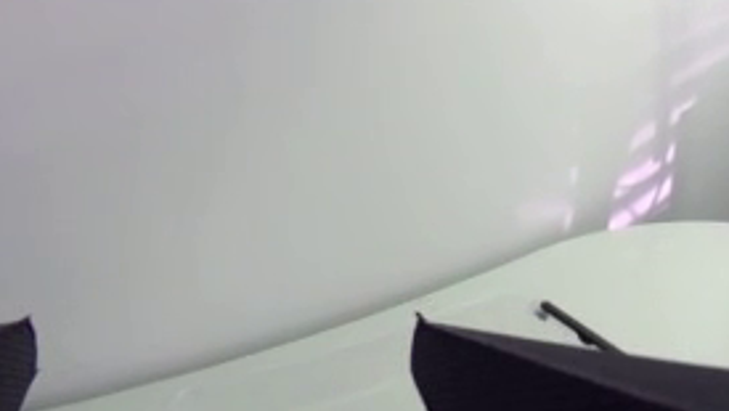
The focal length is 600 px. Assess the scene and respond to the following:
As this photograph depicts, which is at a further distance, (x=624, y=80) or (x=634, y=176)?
(x=634, y=176)

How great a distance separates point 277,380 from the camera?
381 millimetres

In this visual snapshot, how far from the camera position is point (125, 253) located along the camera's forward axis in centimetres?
58.6

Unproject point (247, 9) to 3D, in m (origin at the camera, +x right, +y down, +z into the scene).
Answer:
(-0.113, -0.199, 0.578)

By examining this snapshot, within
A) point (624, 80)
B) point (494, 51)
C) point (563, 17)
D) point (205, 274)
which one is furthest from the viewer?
point (624, 80)

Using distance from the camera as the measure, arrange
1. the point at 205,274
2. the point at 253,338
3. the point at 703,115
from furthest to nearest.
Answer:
the point at 703,115, the point at 253,338, the point at 205,274

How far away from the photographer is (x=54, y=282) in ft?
1.817

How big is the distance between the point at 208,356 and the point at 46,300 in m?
0.205

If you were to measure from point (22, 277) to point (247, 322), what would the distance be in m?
0.267

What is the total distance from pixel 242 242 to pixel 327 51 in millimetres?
230

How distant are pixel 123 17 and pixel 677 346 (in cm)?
71.9

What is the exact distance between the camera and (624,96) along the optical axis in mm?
959

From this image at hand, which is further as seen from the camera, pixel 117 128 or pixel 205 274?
pixel 205 274

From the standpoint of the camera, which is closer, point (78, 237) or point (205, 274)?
point (78, 237)

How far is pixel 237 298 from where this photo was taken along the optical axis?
0.673 metres

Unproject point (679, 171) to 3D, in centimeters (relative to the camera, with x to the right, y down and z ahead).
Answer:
(67.0, -6.3, 114.0)

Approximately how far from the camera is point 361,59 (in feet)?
2.184

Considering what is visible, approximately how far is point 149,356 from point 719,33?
4.139 ft

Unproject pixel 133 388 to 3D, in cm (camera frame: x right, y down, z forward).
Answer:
(-25.4, 21.3, 62.6)

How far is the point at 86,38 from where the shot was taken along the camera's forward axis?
50.1 cm

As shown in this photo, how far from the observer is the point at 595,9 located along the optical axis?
2.830 ft

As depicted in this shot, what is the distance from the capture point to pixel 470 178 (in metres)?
0.809

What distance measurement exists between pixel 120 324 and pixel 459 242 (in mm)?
462
